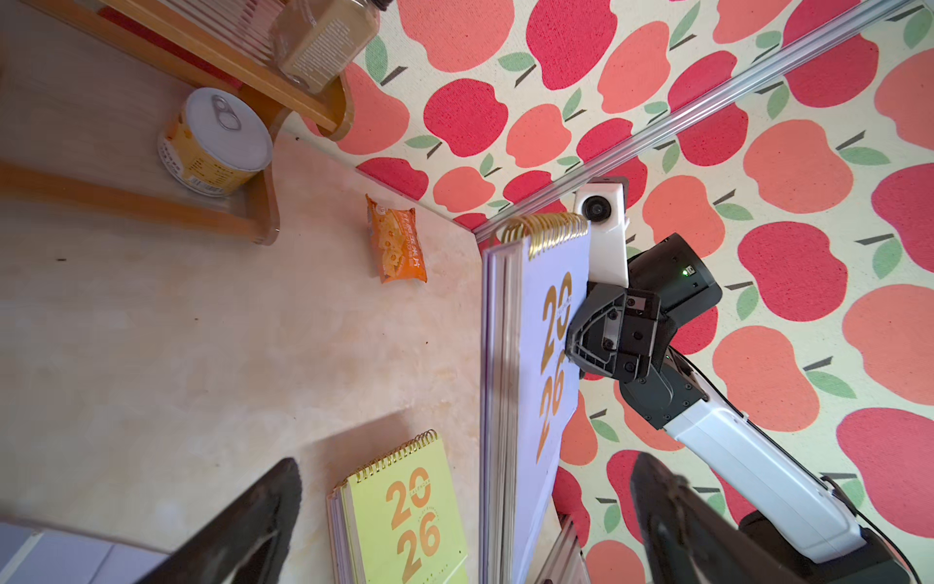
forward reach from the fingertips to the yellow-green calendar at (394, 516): 130 millimetres
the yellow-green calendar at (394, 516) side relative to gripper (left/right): left
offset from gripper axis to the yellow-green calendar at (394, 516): left by 66 millimetres, then down by 248 millimetres
